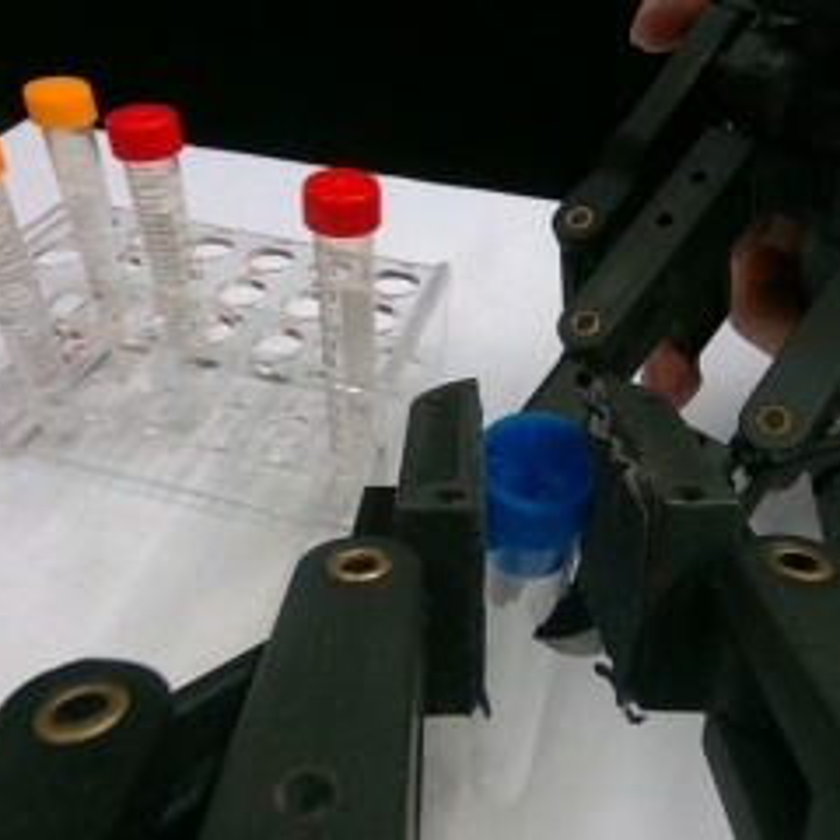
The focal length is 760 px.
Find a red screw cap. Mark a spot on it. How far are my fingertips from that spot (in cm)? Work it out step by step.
Where the fingertips would meet: at (526, 471), depth ≈ 11.4 cm
Red screw cap: at (341, 190), depth ≈ 19.9 cm
Forward = object depth − fingertip depth = 19.9 − 11.4 = 8.5 cm
Right of the fingertips ≈ -4.1 cm
Down from the fingertips ≈ -6.8 cm
Total distance = √(forward² + right² + down²) = √(8.5² + (-4.1)² + (-6.8)²) = 11.6 cm
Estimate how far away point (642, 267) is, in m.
0.14
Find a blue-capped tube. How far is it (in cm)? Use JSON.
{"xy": [537, 446], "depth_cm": 10.0}
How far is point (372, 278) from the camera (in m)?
0.22
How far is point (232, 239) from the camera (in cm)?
28.9
